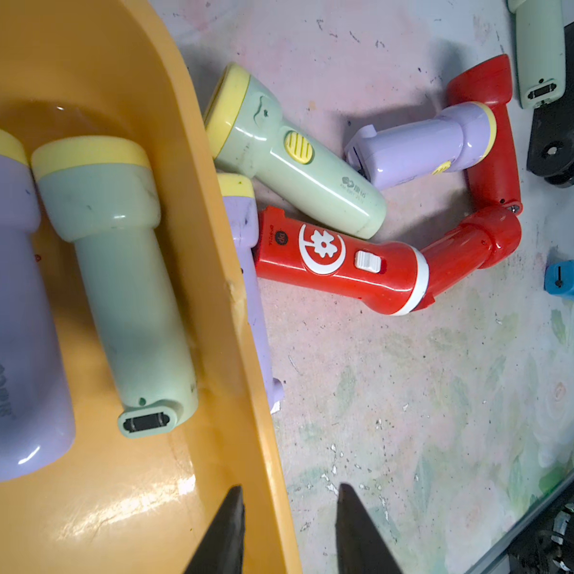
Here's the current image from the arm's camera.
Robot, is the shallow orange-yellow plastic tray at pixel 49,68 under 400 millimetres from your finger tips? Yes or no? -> Yes
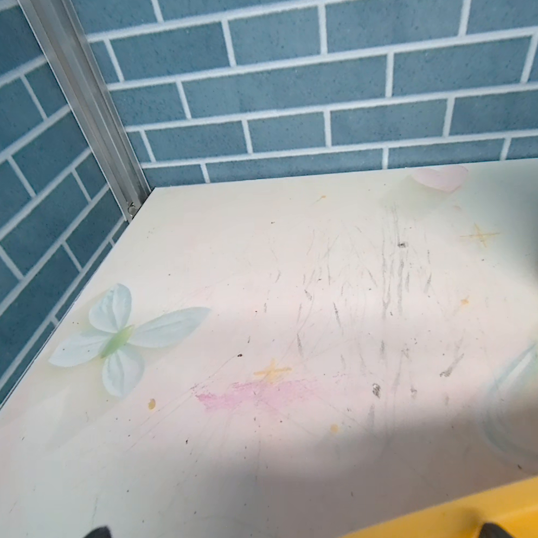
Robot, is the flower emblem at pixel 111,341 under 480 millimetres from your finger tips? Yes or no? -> Yes
